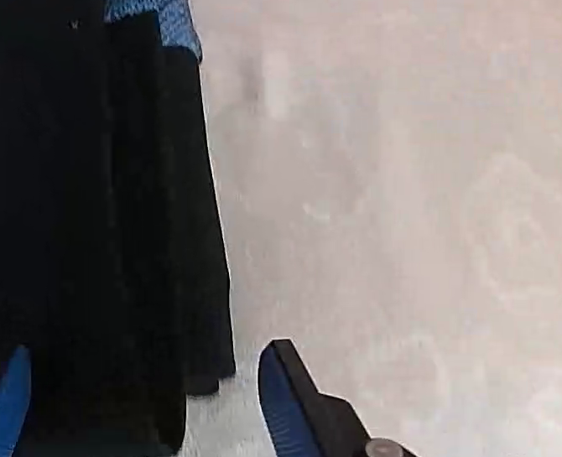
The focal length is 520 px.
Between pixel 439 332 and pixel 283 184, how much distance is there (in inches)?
2.80

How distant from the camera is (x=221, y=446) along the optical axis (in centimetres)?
16.0

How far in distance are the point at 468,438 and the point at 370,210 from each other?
0.08 meters

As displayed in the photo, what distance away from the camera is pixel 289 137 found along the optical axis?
0.17 metres

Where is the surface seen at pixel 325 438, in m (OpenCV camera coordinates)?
(0.009, 0.036, 0.085)

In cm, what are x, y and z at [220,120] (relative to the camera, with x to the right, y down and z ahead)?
(-2.1, -3.8, 17.8)

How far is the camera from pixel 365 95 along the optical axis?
175mm

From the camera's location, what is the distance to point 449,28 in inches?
6.92

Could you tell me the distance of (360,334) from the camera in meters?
0.16

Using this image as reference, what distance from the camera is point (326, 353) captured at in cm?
16.2

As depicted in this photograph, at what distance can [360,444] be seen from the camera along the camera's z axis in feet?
0.28

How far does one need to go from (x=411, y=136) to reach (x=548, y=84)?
61 millimetres

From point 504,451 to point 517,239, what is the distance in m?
0.07

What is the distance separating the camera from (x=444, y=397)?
0.16 m

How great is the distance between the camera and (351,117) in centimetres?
17.4

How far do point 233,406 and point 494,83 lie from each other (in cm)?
14.4

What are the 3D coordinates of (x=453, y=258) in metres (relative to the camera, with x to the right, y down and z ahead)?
(0.058, 0.010, 0.163)

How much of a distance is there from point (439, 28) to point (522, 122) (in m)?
0.04
